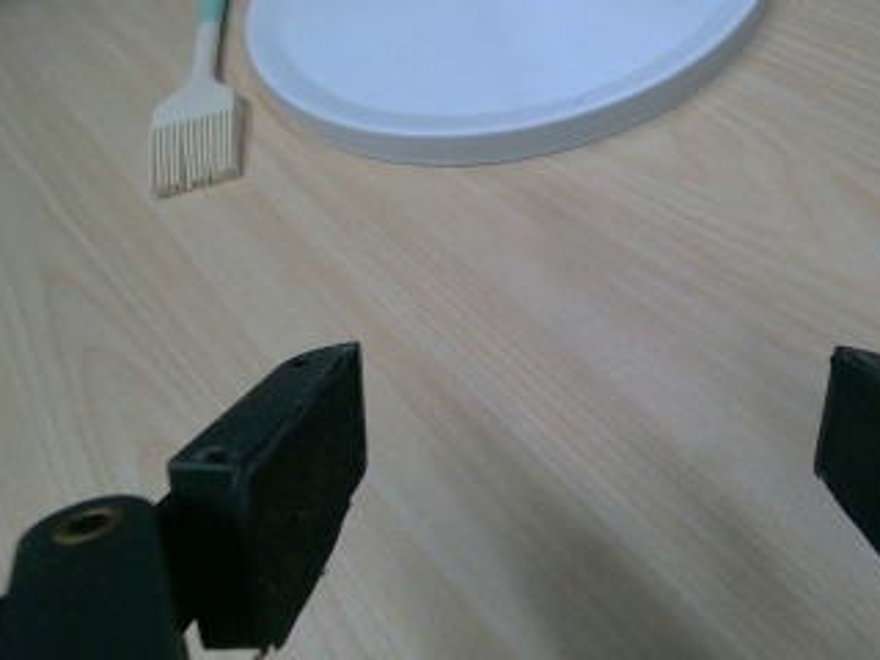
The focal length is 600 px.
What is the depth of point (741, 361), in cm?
14.4
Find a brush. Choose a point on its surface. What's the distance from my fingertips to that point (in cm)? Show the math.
Where the fingertips would meet: at (579, 376), depth ≈ 11.2 cm
Brush: at (196, 133), depth ≈ 20.6 cm
Forward = object depth - fingertip depth = 20.6 - 11.2 = 9.4 cm
Right of the fingertips ≈ -12.5 cm
Down from the fingertips ≈ -7.7 cm
Straight-line distance = √(forward² + right² + down²) = √(9.4² + (-12.5)² + (-7.7)²) = 17.4 cm
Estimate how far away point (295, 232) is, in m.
0.186
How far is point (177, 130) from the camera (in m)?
0.207
